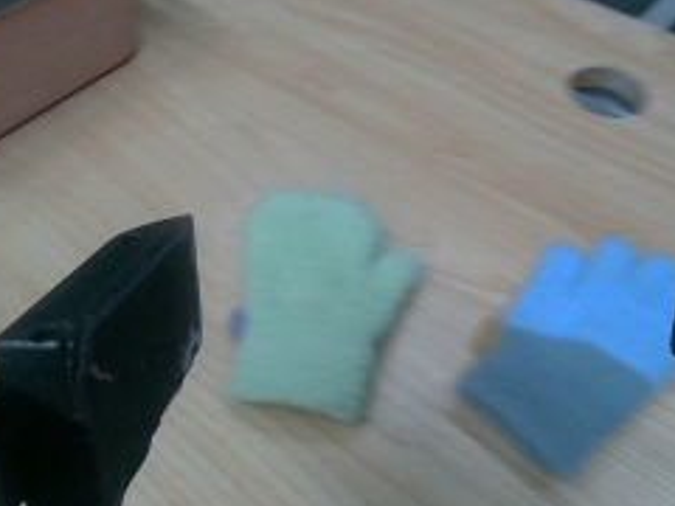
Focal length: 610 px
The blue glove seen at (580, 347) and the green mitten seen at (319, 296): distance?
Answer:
~118 millimetres
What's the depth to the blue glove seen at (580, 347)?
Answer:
~264 millimetres
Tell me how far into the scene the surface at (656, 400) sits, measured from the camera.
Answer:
~262 millimetres
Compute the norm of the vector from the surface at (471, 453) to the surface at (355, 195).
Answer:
~148 millimetres
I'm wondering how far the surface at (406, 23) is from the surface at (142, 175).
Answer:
~210 millimetres
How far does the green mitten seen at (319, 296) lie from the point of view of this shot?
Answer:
~279 millimetres
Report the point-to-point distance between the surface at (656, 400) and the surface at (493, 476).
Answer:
~82 millimetres
